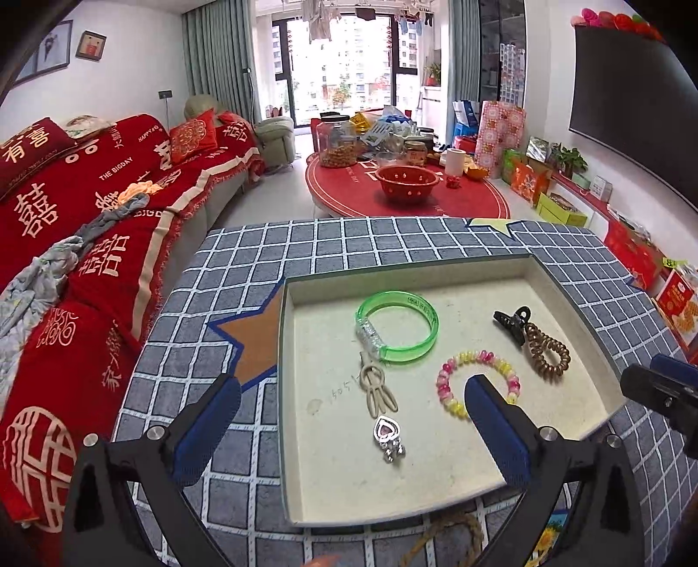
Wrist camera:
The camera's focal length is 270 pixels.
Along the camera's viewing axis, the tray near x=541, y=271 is 26.1 cm out.
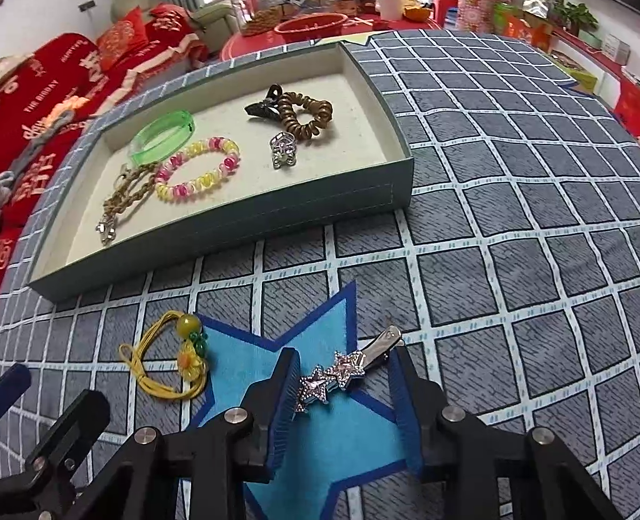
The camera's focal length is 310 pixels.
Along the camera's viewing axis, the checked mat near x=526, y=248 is 13.8 cm out.
